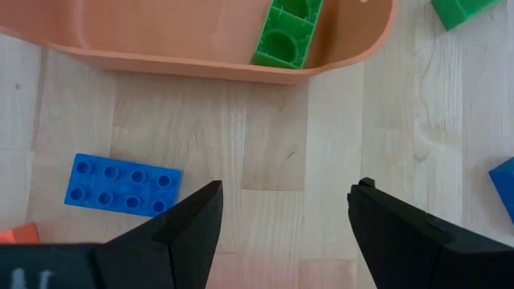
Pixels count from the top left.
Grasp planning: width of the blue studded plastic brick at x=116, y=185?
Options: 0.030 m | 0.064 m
0.030 m
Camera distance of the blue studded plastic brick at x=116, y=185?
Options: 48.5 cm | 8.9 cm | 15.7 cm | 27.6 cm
15.7 cm
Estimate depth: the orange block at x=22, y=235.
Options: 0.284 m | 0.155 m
0.155 m
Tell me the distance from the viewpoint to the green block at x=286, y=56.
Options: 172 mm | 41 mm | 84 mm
172 mm
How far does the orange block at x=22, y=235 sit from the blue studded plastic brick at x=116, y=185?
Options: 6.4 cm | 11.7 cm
6.4 cm
